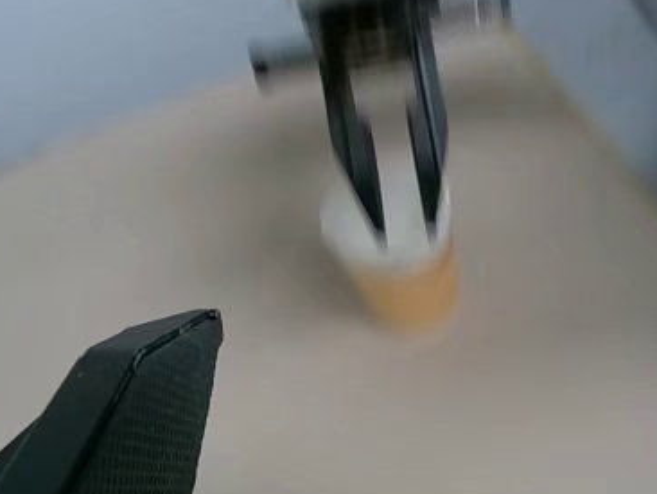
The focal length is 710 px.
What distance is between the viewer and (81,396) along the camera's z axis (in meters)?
0.072

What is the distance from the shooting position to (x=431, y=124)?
279 mm

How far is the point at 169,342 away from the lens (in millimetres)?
85

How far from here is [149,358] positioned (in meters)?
0.078

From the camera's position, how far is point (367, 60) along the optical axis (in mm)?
269
